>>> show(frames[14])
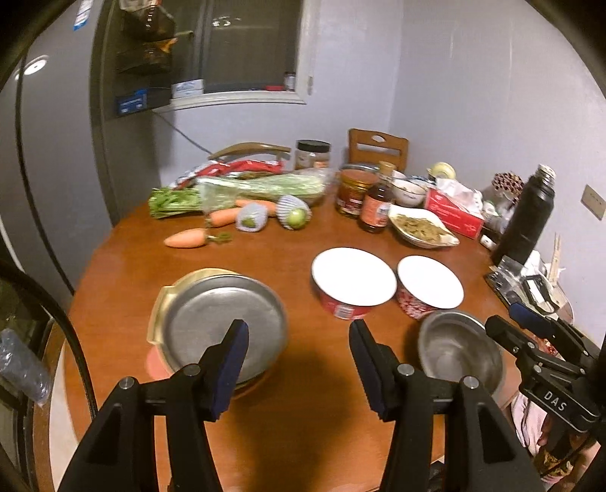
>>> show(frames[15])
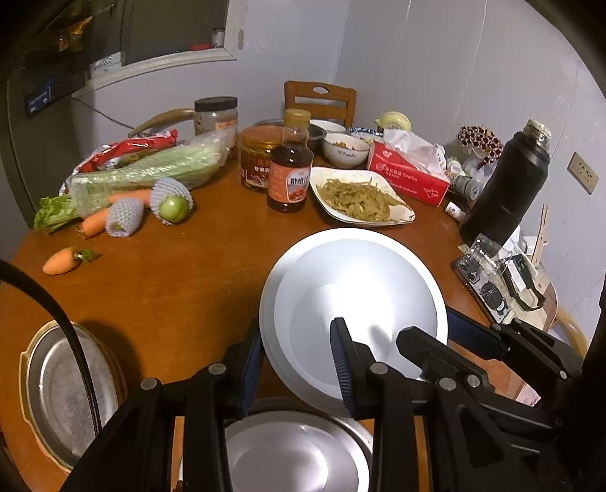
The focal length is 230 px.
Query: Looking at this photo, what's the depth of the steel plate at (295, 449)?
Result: From the viewpoint of this photo, the steel plate at (295, 449) is 14 cm away.
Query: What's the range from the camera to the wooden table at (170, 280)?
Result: From the viewpoint of this photo, the wooden table at (170, 280) is 24 cm away.
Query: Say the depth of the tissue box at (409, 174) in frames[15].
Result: The estimated depth of the tissue box at (409, 174) in frames[15] from the camera is 41 cm.
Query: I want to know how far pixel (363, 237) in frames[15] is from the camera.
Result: The scene depth at pixel (363, 237) in frames[15] is 14 cm.
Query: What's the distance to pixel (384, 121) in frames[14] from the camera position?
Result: Relative to the camera, pixel (384, 121) in frames[14] sits at a depth of 133 cm.
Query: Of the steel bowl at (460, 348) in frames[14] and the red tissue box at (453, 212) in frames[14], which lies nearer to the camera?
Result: For the steel bowl at (460, 348) in frames[14] versus the red tissue box at (453, 212) in frames[14], closer to the camera is the steel bowl.
